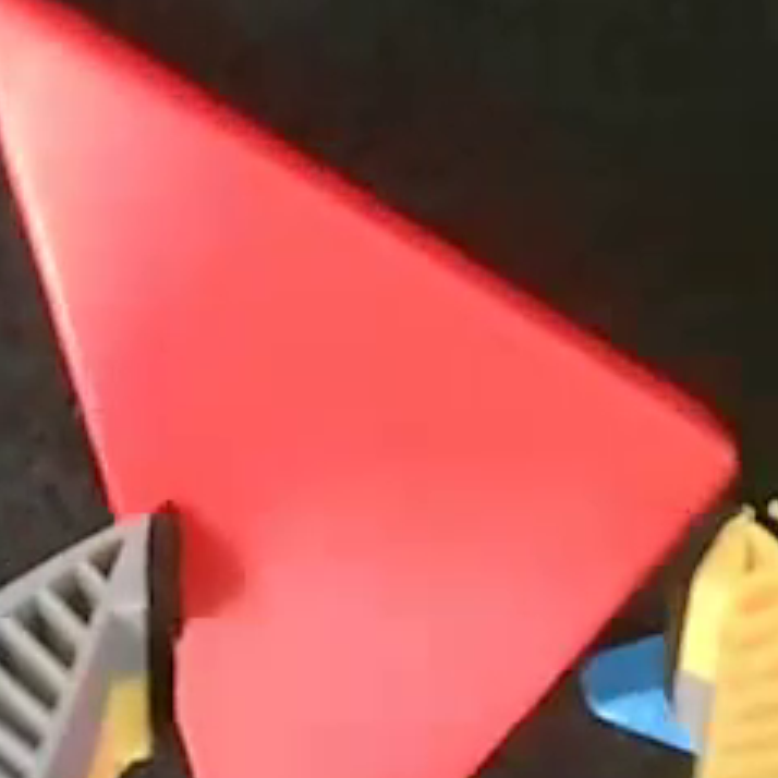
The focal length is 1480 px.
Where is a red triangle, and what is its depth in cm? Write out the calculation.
Position in the image: (420, 478)
Opposite edges: (105, 479), (580, 333)
Span in pixels = sqrt((580 - 105)^2 + (479 - 333)^2) = 497 px
Real span: about 3.7 cm
Distance from the camera = focal length * real span / span in pixels = 1480 * 3.7 / 497 = 11.0 cm
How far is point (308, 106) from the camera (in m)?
0.107
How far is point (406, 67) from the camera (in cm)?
10.5
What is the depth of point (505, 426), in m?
0.109
